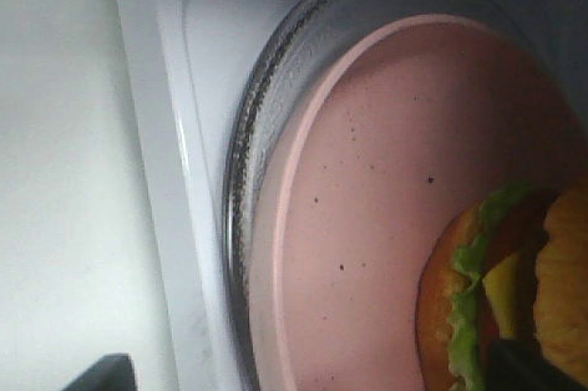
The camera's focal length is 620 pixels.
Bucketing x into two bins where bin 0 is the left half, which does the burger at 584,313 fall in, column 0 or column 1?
column 1

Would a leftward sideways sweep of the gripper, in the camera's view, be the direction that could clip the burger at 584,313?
no

